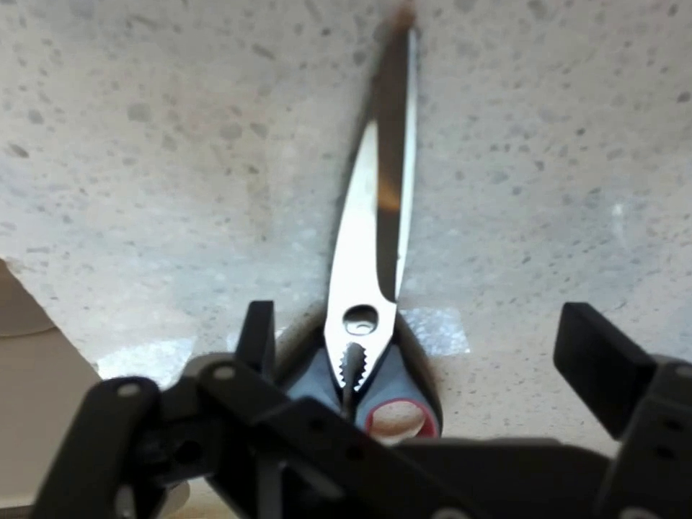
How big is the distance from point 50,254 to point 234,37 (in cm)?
8.8

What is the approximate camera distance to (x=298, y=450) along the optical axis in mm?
84

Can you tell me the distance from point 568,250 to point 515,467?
0.331ft

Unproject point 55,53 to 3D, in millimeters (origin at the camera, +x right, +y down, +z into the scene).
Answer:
(-61, -43, 107)

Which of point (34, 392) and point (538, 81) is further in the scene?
point (34, 392)

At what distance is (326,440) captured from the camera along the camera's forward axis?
86 mm

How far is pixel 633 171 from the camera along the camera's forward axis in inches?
5.94

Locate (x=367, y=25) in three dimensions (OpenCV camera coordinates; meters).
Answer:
(0.004, -0.049, 0.111)

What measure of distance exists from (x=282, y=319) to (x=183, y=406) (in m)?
0.078

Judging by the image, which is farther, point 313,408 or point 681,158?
point 681,158

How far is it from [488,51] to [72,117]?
3.73 inches

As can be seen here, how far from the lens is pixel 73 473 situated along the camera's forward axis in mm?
82

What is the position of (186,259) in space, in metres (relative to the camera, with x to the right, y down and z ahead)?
(-0.049, 0.000, 0.158)

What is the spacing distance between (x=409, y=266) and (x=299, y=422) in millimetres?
90

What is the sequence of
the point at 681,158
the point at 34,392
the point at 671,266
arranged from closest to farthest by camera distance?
1. the point at 681,158
2. the point at 671,266
3. the point at 34,392

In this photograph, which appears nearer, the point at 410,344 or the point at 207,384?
the point at 207,384

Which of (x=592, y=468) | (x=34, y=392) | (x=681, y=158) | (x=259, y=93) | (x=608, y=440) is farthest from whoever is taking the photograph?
(x=34, y=392)

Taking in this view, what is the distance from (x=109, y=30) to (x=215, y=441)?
89mm

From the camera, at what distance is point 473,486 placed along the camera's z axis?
0.280 ft

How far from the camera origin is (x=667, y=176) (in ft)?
0.505

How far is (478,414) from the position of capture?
264 mm

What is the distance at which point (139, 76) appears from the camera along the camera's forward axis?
113mm

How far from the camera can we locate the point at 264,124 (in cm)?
12.5
